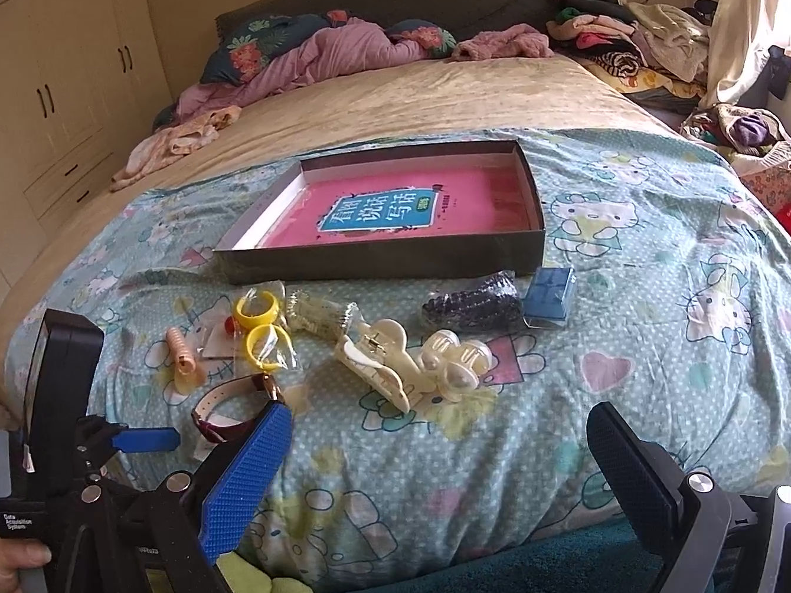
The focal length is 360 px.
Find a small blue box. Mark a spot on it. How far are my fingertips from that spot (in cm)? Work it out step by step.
Where the fingertips would meet: pixel (442, 404), depth: about 12.9 cm
Small blue box: pixel (546, 304), depth: about 24.4 cm
Ahead = object depth - fingertip depth = 24.4 - 12.9 = 11.5 cm
Right of the fingertips: about 7.3 cm
Down from the fingertips: about -3.7 cm
Distance = sqrt(ahead^2 + right^2 + down^2) = sqrt(11.5^2 + 7.3^2 + (-3.7)^2) = 14.1 cm
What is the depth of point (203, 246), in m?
0.384
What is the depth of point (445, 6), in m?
1.496
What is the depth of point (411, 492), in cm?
19.2
